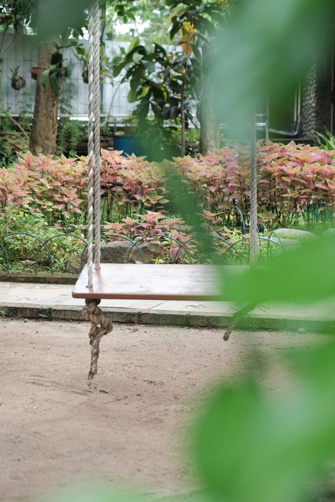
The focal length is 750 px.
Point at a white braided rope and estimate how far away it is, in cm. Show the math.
Pixel: (89, 155)
Endpoints: (89, 285), (91, 8)
Span in the image = sqrt((91 - 89)^2 + (285 - 8)^2) = 277 px
Physical span ≈ 96.9 cm
Depth = focal length * physical span / span in the image = 750 * 96.9 / 277 = 262.4 cm
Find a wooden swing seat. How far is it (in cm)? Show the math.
Pixel: (152, 282)
Endpoints: (75, 284), (244, 267)
Span in the image = sqrt((244 - 75)^2 + (284 - 267)^2) = 170 px
Physical span ≈ 56.3 cm
Depth = focal length * physical span / span in the image = 750 * 56.3 / 170 = 248.4 cm
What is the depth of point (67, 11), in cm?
114.0
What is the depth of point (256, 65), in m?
1.11
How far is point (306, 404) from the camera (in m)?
1.10
